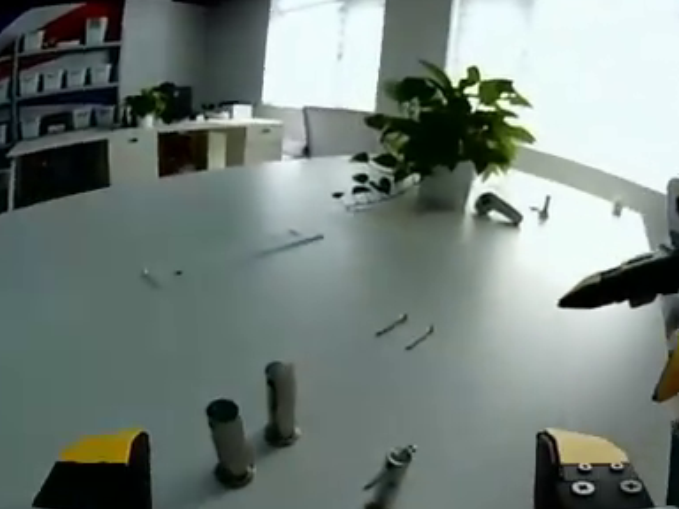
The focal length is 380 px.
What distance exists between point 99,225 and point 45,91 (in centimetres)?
457.8

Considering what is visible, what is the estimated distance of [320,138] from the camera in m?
1.703

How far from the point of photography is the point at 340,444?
24.8 cm

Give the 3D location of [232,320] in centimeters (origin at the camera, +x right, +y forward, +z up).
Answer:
(-11.3, 38.0, -6.9)

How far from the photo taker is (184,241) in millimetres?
563

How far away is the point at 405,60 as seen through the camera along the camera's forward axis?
8.738 ft

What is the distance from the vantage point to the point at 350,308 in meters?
0.429

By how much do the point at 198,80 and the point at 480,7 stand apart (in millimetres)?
4197

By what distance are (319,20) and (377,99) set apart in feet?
4.150

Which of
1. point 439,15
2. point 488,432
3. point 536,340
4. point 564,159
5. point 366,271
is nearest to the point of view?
point 488,432

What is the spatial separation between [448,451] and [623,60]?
2.578 meters

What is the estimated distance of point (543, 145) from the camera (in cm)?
216.6

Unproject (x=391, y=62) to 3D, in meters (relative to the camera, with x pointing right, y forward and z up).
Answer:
(0.424, 2.755, 1.565)

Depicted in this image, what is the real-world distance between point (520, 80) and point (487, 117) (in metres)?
1.849

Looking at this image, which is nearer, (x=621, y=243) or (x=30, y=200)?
(x=621, y=243)

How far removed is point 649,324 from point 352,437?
0.525 meters

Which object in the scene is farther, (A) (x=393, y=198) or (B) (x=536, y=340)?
(A) (x=393, y=198)

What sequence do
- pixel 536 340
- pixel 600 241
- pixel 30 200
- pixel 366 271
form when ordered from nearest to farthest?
pixel 536 340 < pixel 366 271 < pixel 600 241 < pixel 30 200

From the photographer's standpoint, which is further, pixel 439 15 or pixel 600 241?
pixel 439 15

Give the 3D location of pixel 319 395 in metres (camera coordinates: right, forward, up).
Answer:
(-0.017, 0.296, -0.116)

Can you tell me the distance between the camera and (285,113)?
154.50 inches

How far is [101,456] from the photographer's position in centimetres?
7.6

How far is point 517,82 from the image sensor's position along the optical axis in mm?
2176
